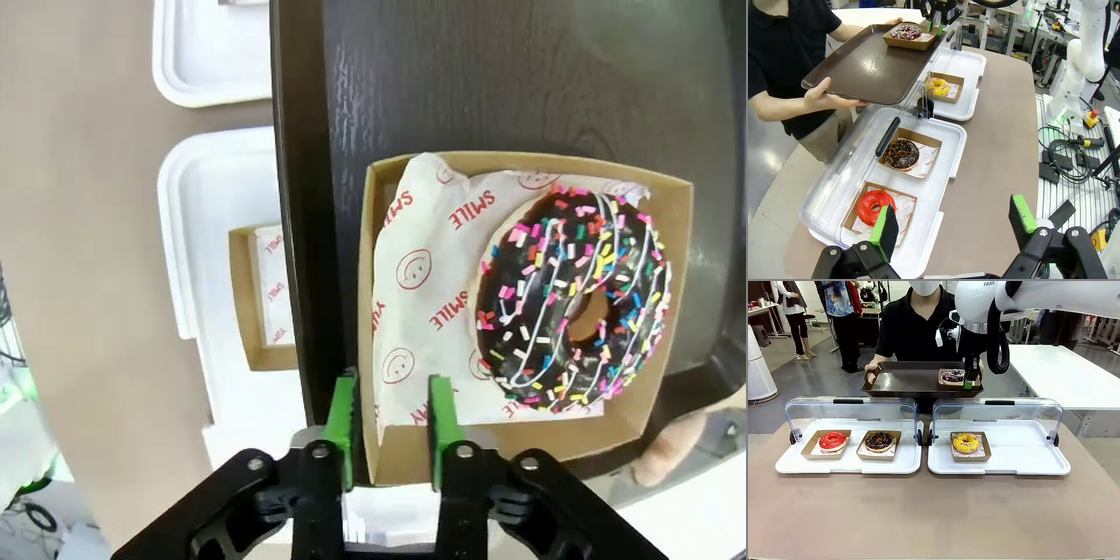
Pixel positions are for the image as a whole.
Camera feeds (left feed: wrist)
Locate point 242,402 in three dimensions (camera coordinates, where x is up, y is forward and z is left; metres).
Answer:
(-0.114, 0.411, 0.135)

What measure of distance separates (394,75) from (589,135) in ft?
0.320

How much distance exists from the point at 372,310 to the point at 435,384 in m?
0.034

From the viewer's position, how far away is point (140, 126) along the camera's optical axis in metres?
0.332

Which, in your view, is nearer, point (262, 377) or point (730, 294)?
point (730, 294)

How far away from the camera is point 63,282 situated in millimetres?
365

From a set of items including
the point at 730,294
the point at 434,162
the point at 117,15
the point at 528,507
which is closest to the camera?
the point at 528,507

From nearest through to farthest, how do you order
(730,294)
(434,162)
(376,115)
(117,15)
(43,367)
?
(434,162) < (376,115) < (730,294) < (117,15) < (43,367)

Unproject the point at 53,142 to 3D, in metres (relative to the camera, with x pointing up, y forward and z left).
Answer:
(0.149, 0.323, 0.323)

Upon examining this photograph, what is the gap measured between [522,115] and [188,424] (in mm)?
435

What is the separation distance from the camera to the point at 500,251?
0.463 ft

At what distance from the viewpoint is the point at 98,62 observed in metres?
0.307

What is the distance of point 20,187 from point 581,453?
1.756 feet

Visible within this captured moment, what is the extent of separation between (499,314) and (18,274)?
49.0 centimetres

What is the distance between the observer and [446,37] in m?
0.162

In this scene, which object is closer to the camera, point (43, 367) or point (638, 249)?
point (638, 249)

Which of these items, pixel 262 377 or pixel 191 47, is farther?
pixel 262 377

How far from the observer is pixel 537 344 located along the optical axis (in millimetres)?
145

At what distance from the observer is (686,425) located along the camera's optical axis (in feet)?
0.645

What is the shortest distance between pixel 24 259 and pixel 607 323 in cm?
52.1

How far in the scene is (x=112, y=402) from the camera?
40.9 cm

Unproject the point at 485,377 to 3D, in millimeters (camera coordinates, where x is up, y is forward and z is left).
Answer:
(-37, 173, -47)

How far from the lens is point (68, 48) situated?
29.6cm
